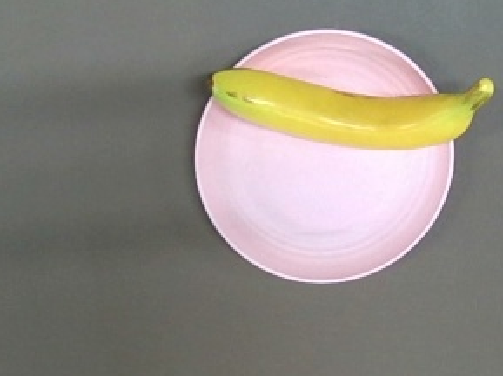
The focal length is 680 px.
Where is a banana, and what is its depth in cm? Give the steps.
Location: (282, 103)
Edges: (222, 104), (472, 115)
Size in pixels = √((472 − 222)² + (115 − 104)²) = 250 px
Real size ≈ 17.4 cm
Distance from the camera = focal length × real size ÷ size in pixels = 680 × 17.4 ÷ 250 = 47.3 cm
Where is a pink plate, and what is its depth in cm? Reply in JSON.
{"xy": [314, 211], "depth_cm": 54.5}
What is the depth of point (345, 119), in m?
0.485
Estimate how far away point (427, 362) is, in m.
0.586
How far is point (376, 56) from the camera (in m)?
0.501
